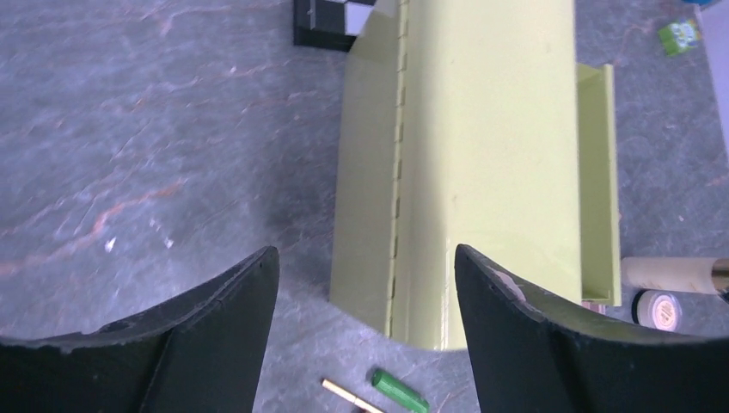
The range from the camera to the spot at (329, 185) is 40.4 centimetres.
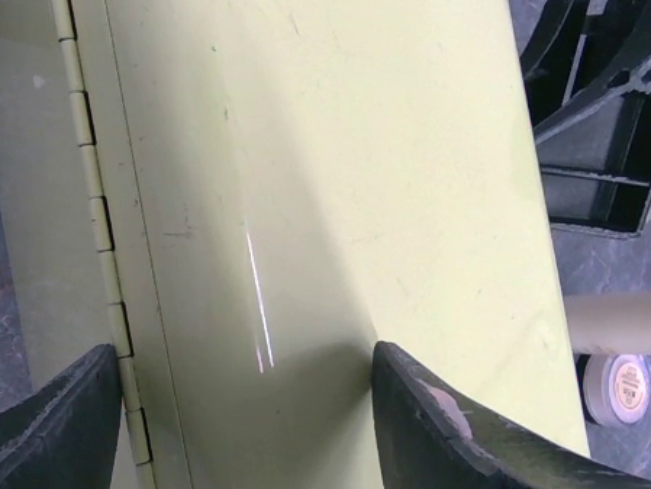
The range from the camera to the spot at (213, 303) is 13.7 centimetres.
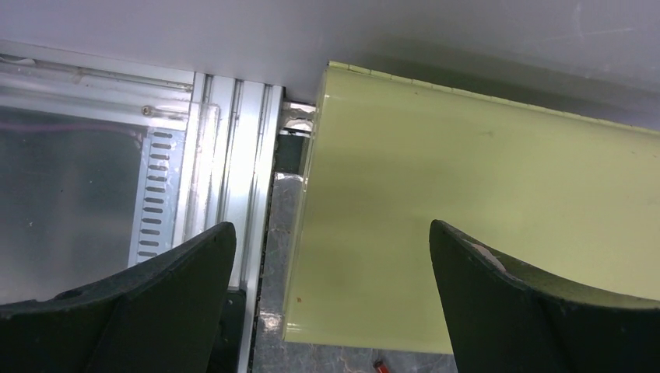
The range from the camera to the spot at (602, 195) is 18.5 centimetres.
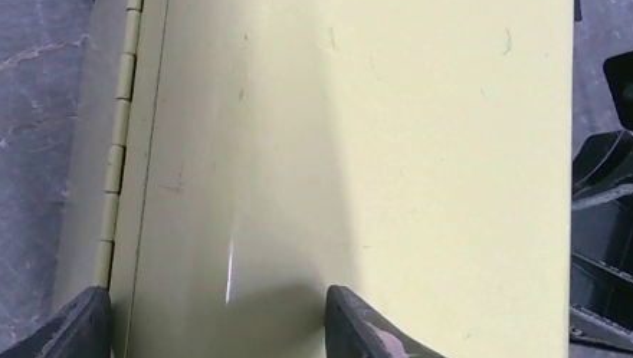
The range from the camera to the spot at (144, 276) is 13.6 centimetres.
